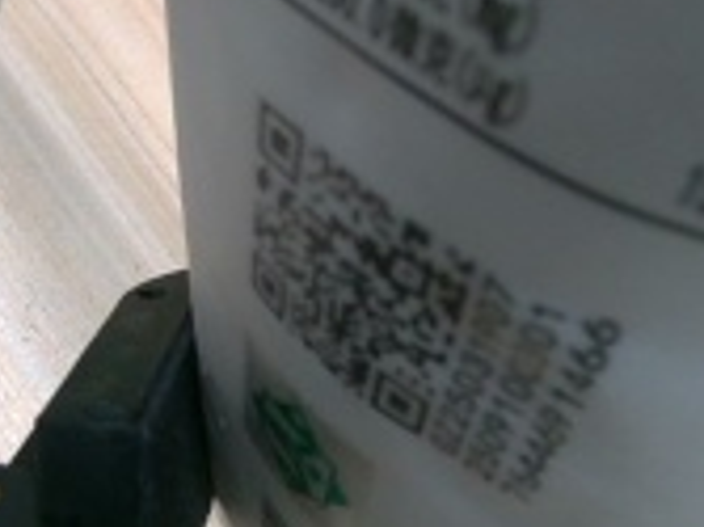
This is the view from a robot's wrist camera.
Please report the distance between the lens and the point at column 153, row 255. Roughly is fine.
22 centimetres
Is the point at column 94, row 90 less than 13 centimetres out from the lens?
No
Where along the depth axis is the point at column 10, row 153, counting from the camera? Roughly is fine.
21 centimetres
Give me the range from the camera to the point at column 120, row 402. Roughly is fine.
8 centimetres
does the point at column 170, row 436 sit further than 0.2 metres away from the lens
No
